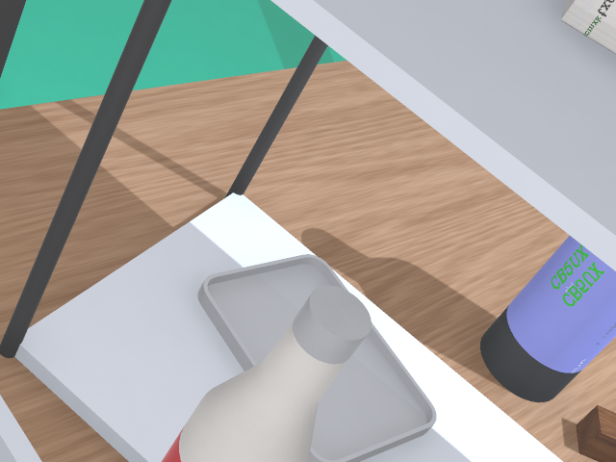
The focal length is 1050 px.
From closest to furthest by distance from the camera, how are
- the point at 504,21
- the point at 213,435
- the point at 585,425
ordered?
the point at 213,435 → the point at 504,21 → the point at 585,425

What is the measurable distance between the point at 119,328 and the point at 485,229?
0.424 m

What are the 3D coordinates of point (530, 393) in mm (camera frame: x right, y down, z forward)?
(176, 128, 835)

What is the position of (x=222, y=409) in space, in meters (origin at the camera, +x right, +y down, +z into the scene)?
(-0.040, 0.083, 0.487)

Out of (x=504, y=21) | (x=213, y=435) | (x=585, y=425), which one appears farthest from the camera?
(x=585, y=425)

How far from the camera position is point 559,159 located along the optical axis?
446 mm

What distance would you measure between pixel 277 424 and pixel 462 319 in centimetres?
42.7

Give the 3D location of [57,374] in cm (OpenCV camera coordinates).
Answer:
(-15.3, 8.8, 63.7)

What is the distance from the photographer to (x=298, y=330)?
452 millimetres

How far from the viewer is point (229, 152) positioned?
2.931 feet

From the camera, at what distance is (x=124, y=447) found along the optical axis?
2.064ft

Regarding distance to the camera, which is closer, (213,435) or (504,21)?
(213,435)

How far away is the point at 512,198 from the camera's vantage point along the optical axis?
3.441 ft

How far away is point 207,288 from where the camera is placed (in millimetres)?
732

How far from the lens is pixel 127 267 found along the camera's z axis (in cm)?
72.7

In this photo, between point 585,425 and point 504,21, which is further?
point 585,425

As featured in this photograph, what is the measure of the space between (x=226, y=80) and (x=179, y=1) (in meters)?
1.688

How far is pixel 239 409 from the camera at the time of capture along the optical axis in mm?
480

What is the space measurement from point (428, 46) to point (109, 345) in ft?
1.034

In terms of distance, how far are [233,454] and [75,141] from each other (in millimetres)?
403

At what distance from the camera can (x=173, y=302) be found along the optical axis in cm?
72.4

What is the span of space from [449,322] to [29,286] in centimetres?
38.2
